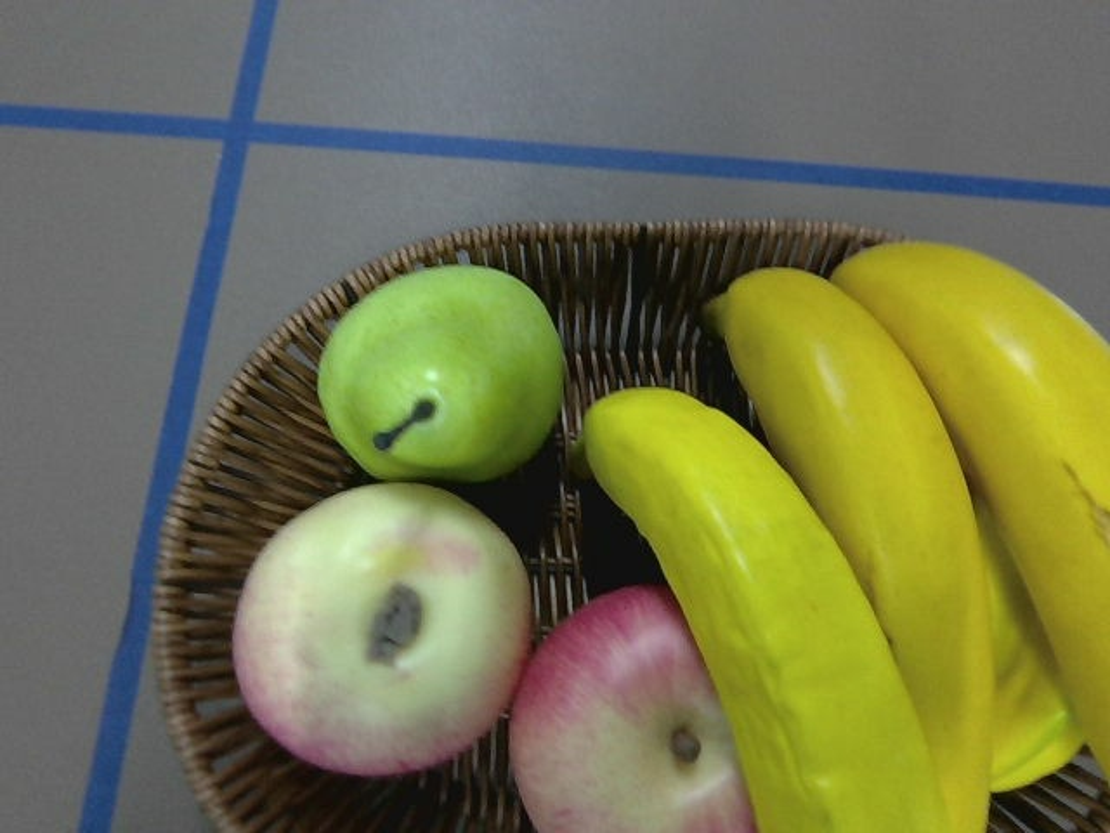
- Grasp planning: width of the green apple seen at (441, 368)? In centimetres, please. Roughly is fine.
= 7
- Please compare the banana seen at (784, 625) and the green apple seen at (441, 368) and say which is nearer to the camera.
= banana
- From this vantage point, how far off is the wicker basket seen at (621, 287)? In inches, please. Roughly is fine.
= 11
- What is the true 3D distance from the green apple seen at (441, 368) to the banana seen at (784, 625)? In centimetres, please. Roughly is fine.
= 10
